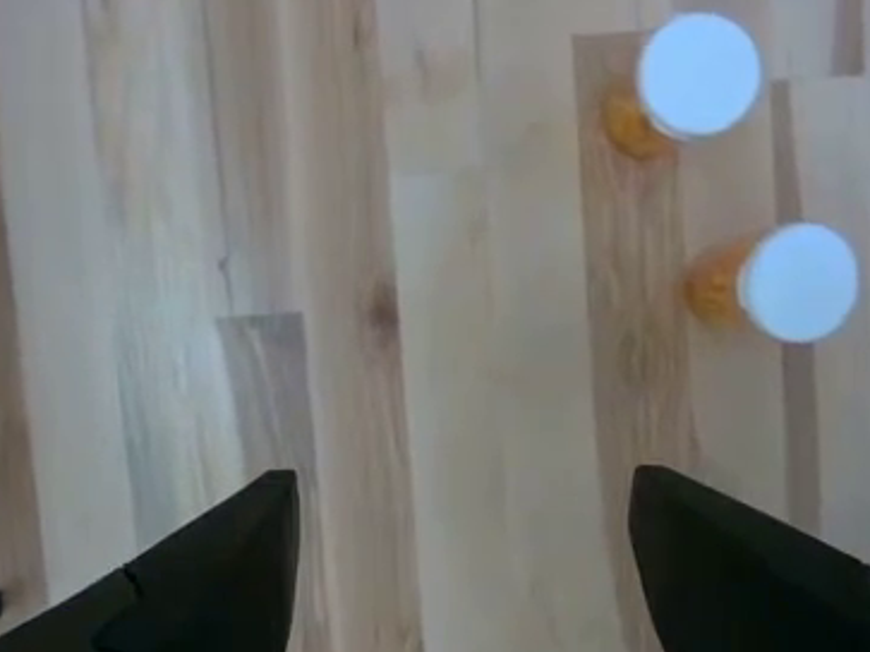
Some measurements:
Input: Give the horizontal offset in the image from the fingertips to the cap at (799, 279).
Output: 14.2 cm to the right
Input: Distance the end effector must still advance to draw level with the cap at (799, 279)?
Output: roughly 19.0 cm
